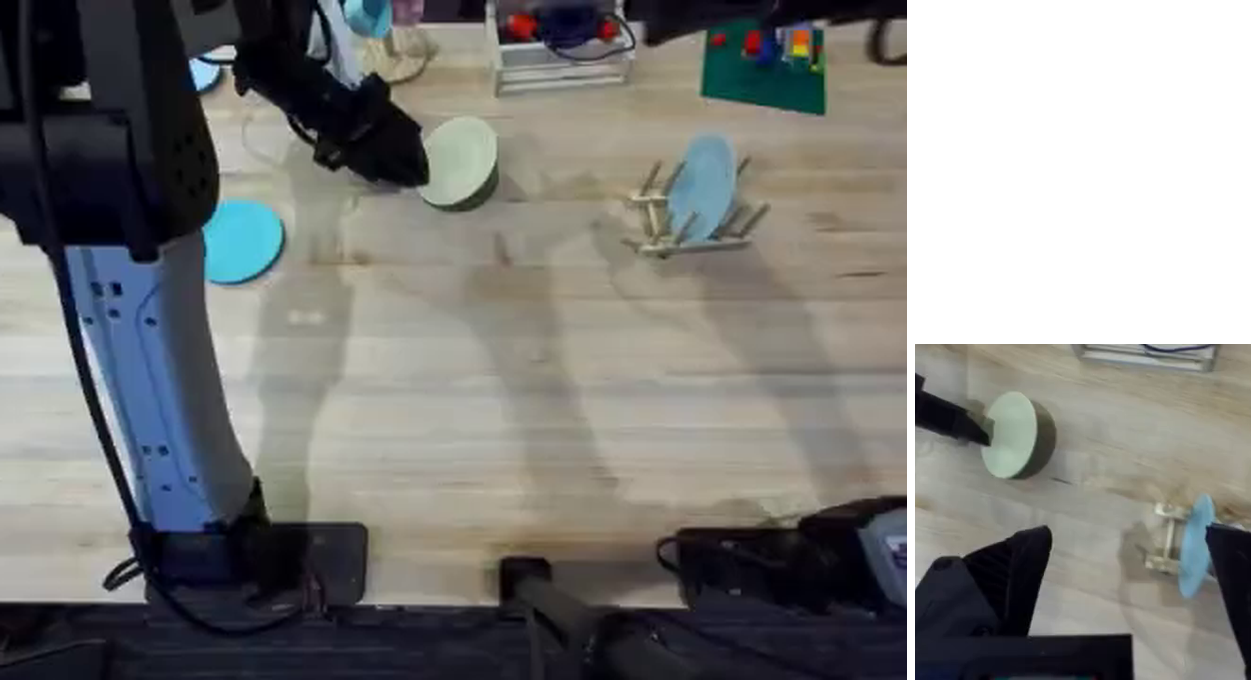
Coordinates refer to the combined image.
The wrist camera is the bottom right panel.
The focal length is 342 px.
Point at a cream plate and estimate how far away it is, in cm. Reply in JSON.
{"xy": [1010, 435], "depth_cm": 45.3}
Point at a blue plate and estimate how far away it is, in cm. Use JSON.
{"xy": [1197, 545], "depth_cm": 37.2}
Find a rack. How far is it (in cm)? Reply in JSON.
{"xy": [1171, 545], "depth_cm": 43.9}
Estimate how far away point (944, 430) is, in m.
0.405
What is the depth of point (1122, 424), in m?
0.468
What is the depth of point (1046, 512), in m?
0.469
